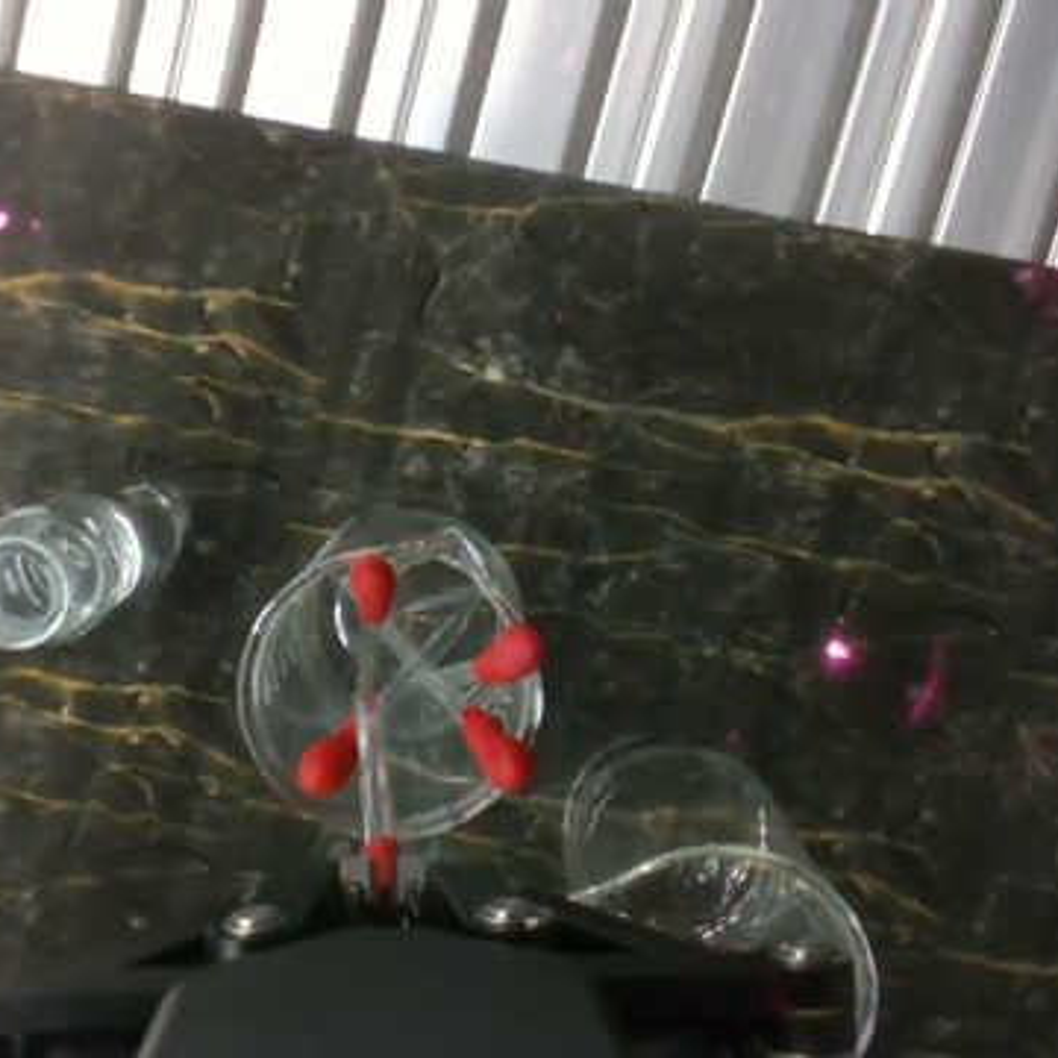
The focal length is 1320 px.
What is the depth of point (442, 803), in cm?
37.4
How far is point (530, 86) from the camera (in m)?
0.450
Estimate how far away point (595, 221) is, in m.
0.453
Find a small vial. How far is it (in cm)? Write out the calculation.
Location: (66, 556)
Endpoints: (53, 499), (90, 627)
Size in the image = sqrt((90 - 53)^2 + (627 - 499)^2) = 133 px
Real size: about 4.5 cm
Depth = focal length * real size / size in the image = 1320 * 4.5 / 133 = 44.7 cm
